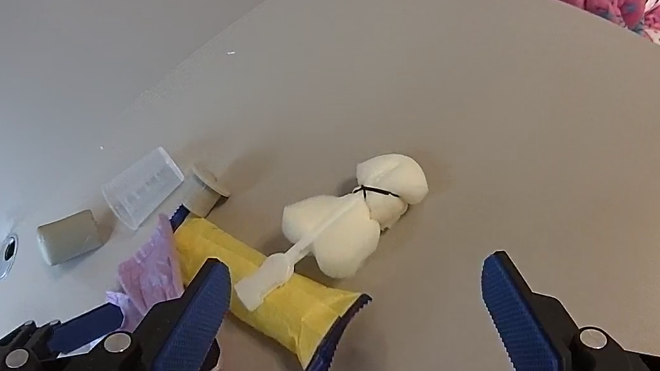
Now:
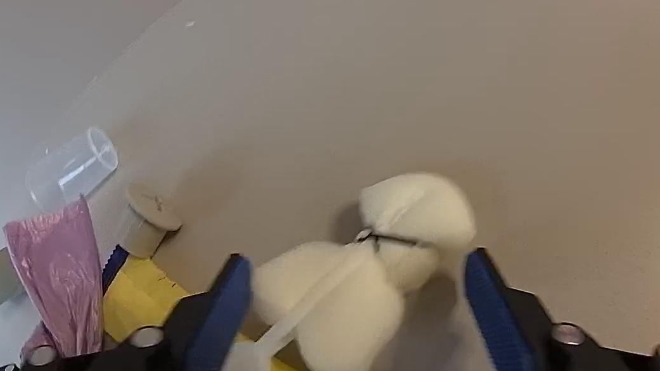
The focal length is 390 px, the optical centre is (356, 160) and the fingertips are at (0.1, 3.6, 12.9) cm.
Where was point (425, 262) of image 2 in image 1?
[395, 206]
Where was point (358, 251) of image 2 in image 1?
[354, 197]
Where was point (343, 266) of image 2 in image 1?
[344, 205]
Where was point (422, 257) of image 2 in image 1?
[393, 203]
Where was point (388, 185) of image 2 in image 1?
[374, 160]
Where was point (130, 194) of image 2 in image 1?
[194, 167]
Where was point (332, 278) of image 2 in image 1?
[337, 212]
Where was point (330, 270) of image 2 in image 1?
[336, 207]
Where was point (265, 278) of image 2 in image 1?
[292, 213]
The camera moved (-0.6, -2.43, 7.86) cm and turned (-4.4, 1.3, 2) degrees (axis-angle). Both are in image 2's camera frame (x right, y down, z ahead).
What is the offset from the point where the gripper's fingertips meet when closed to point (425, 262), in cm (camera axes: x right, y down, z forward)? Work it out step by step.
In image 1: (395, 206)
Lens distortion: small
Corrected for the turn = (395, 206) rotated by (4.4, -1.3, -2) degrees = (387, 175)
Disparity in y = 175 - 262 = -87 px
Pixels from centre = 175 - 160 = 15 px
Depth = (focal length × move down - pixels from centre × move ahead) / disparity = (390 × (-2.43) - 15 × 7.86) / (-87) = (-947.7 - 117.9) / (-87) = -1065.6 / (-87) = 12.2 cm
Right of the camera = (x - centre x) × depth / focal length = (425 - 356) × 12.2 / 390 = 2.2 cm
Down from the camera = (y - centre y) × depth / focal length = (262 - 160) × 12.2 / 390 = 3.2 cm
Offset = (right, down, depth) - fingertips = (2.2, 3.2, 12.2) - (0.1, 3.6, 12.9) = (2.1, -0.4, -0.7) cm
Between the fingers? maybe
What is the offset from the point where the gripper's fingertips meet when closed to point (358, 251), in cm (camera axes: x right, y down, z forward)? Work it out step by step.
In image 1: (354, 197)
Lens distortion: small
Corrected for the turn = (354, 197) rotated by (4.4, -1.3, -2) degrees = (346, 167)
Disparity in y = 167 - 251 = -84 px
Pixels from centre = 167 - 160 = 7 px
Depth = (focal length × move down - pixels from centre × move ahead) / disparity = (390 × (-2.43) - 7 × 7.86) / (-84) = (-947.7 - 55.02) / (-84) = -1002.72 / (-84) = 11.9 cm
Right of the camera = (x - centre x) × depth / focal length = (358 - 356) × 11.9 / 390 = 0.1 cm
Down from the camera = (y - centre y) × depth / focal length = (251 - 160) × 11.9 / 390 = 2.8 cm
Offset = (right, down, depth) - fingertips = (0.1, 2.8, 11.9) - (0.1, 3.6, 12.9) = (0.0, -0.8, -1.0) cm
Between the fingers? maybe
